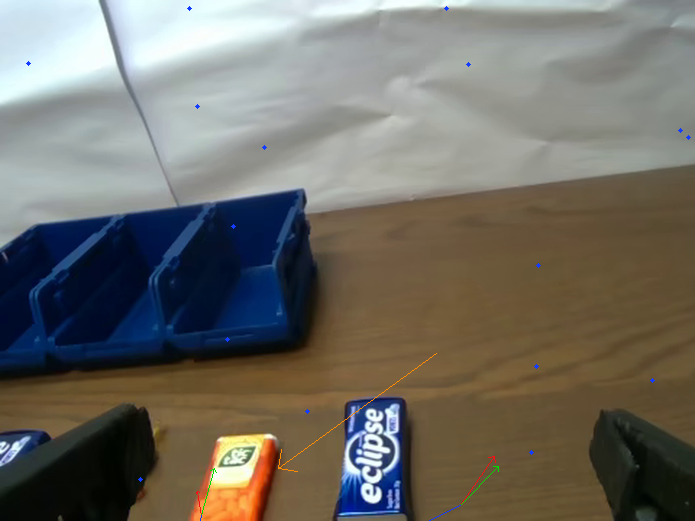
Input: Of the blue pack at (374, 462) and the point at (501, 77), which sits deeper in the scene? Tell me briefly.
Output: The farther one is the point at (501, 77).
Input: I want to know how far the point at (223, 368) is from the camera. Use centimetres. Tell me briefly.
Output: Somewhere near 38.7 cm.
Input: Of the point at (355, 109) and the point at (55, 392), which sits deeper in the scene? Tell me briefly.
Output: It's the point at (355, 109).
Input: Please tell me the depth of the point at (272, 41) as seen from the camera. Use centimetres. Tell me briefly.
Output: 51.6 cm or so.
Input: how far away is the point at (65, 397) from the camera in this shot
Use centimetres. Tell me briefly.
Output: Depth: 39.4 cm.
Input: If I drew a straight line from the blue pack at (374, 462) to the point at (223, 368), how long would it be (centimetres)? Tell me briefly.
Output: approx 17.8 cm
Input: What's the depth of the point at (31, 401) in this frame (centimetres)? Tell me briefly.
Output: Its depth is about 39.7 cm.
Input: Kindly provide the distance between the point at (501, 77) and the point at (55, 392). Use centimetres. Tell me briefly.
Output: The distance is about 53.3 cm.
